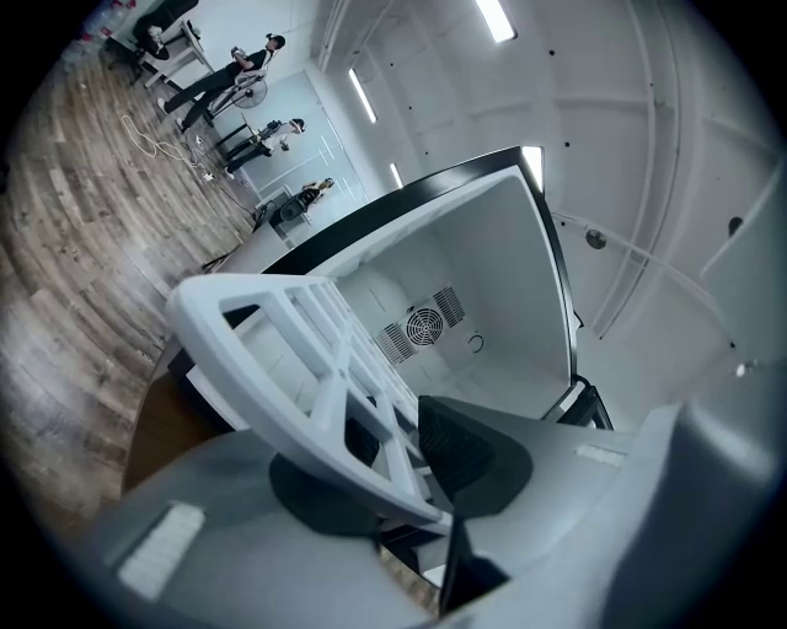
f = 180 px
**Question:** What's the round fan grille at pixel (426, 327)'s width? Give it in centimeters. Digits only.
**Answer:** 8.3

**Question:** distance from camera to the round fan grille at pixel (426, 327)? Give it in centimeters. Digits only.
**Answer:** 39.1

